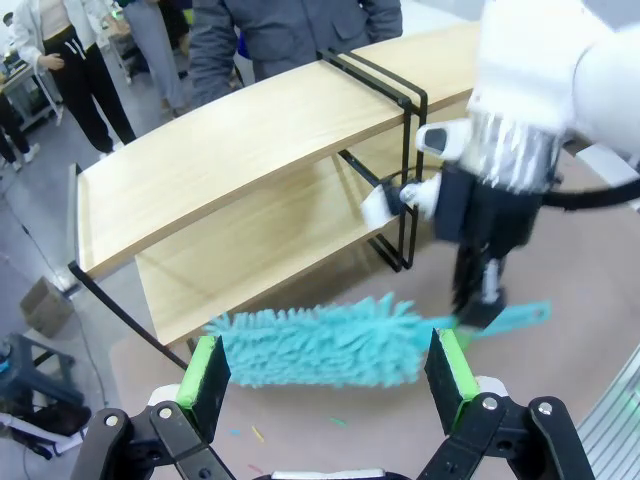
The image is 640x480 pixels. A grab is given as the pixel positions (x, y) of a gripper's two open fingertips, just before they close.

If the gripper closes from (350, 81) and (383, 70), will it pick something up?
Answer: Yes

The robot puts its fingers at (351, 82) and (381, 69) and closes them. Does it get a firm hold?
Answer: Yes

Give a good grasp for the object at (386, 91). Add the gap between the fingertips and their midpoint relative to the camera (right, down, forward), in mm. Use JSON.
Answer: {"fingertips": [[354, 92], [387, 66]], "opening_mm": 84, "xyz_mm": [69, -222, 445]}

